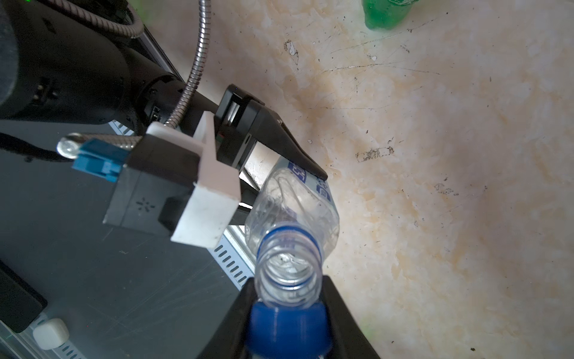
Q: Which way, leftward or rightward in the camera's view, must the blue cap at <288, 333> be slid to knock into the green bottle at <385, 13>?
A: rightward
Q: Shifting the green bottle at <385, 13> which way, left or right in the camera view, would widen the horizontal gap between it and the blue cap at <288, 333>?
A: right
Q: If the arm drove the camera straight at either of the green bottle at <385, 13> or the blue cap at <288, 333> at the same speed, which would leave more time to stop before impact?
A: the green bottle
